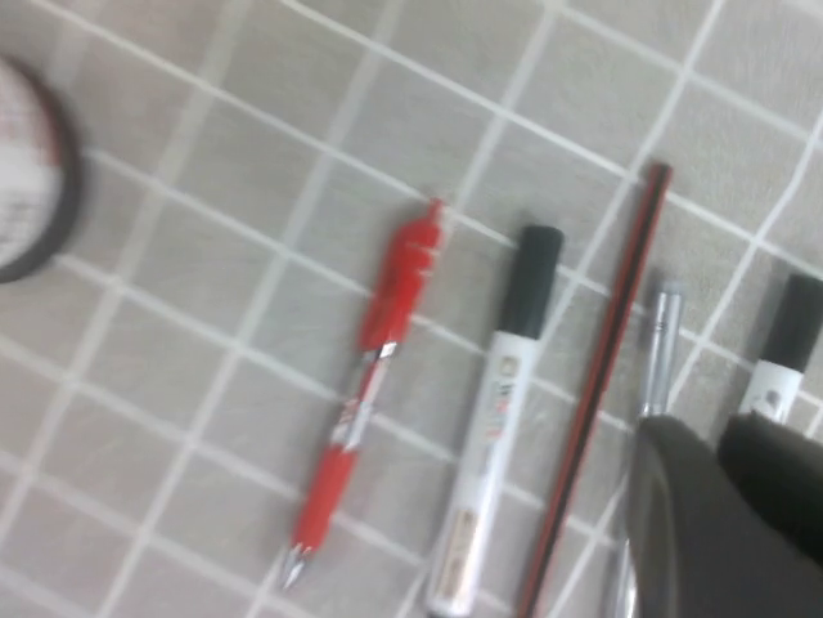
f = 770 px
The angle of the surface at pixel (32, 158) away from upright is 39 deg.
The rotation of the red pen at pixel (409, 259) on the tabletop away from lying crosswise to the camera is 69 deg.
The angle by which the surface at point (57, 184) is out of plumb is 7 deg.
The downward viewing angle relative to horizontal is 86 deg.
